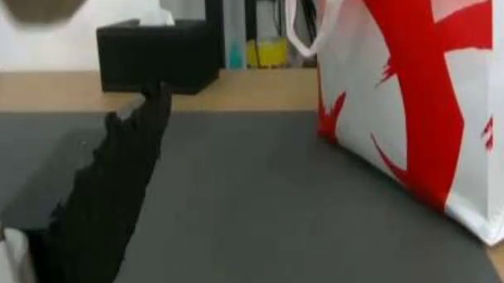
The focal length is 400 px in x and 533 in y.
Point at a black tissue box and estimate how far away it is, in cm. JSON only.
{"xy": [178, 54], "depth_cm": 74.2}
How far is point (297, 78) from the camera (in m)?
0.838
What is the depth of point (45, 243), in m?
0.071
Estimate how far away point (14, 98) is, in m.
0.761
